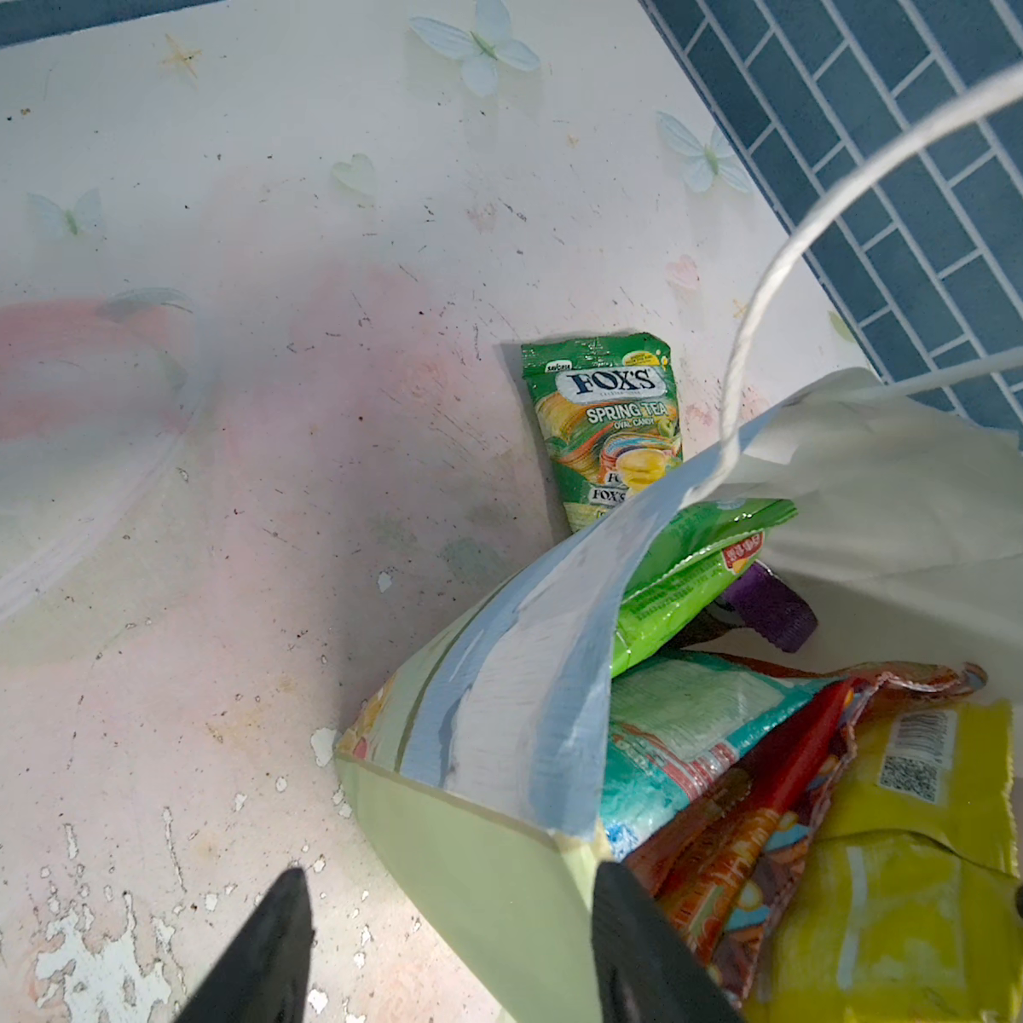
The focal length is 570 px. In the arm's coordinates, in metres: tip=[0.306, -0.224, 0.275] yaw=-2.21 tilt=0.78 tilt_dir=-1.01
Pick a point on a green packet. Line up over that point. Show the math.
Green packet: at (599, 381)
Going straight down, the gripper lands at: (303, 753)
Error right in the picture ≈ 0.195 m
Error up in the picture ≈ 0.239 m
Picture right, in the arm's axes = (cos(yaw), sin(yaw)) = (cos(-2.21), sin(-2.21)) = (-0.597, -0.803)
Picture up, in the arm's axes = (-sin(yaw), cos(yaw)) = (0.803, -0.597)
Move = error right * picture right + error up * picture up = 0.195 * (-0.597, -0.803) + 0.239 * (0.803, -0.597) = (0.076, -0.299) m
New position = tip + move = (0.306, -0.224) + (0.076, -0.299) = (0.382, -0.523) m
Distance to move = sqrt(0.076^2 + (-0.299)^2) = 0.309 m
Already lined up (within 0.02 m)? 0.309 >= 0.02, so no
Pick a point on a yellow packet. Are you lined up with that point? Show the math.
Yellow packet: at (900, 939)
Going straight down, the gripper lands at: (303, 753)
Error right in the picture ≈ 0.164 m
Error up in the picture ≈ -0.043 m
Picture right, in the arm's axes = (cos(yaw), sin(yaw)) = (cos(-2.21), sin(-2.21)) = (-0.597, -0.803)
Picture up, in the arm's axes = (-sin(yaw), cos(yaw)) = (0.803, -0.597)
Move = error right * picture right + error up * picture up = 0.164 * (-0.597, -0.803) + (-0.043) * (0.803, -0.597) = (-0.132, -0.106) m
New position = tip + move = (0.306, -0.224) + (-0.132, -0.106) = (0.174, -0.330) m
Distance to move = sqrt((-0.132)^2 + (-0.106)^2) = 0.169 m
Lined up (within 0.02 m)? 0.169 >= 0.02, so no
